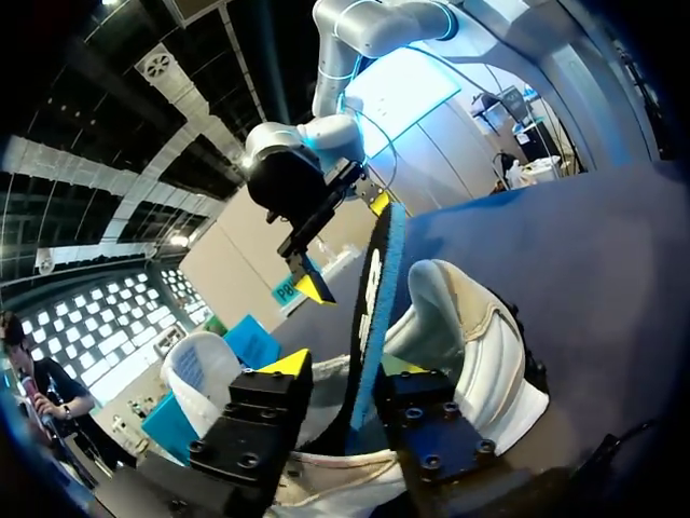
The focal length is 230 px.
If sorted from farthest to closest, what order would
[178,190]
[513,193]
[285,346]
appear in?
[178,190], [285,346], [513,193]

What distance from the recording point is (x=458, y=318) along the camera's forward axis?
93 mm

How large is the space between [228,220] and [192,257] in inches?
25.83

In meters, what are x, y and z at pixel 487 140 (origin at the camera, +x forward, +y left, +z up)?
(2.133, -1.822, 1.557)

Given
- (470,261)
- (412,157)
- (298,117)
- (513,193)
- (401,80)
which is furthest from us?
(298,117)

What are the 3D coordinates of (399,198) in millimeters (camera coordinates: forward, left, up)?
(2129, -553, 652)

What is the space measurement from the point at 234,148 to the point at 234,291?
531.5 centimetres

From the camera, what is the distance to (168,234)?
6163mm

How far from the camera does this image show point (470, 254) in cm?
31.4

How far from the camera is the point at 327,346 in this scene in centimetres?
42.0

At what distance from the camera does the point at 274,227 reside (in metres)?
2.23

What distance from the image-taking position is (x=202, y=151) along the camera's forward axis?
497.2 cm

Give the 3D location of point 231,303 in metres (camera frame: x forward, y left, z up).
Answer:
(2.363, 1.279, -0.449)

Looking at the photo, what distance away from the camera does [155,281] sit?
583.9cm

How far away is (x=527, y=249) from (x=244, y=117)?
269.81 inches

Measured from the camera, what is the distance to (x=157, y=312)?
5.53 meters

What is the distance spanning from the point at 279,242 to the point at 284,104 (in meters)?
4.98

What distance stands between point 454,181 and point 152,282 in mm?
8668

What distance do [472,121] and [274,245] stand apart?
9.323 feet

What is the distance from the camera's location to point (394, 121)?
1554mm

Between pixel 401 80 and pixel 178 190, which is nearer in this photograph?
pixel 401 80

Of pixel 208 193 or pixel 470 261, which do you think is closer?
pixel 470 261

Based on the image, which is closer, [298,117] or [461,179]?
[461,179]
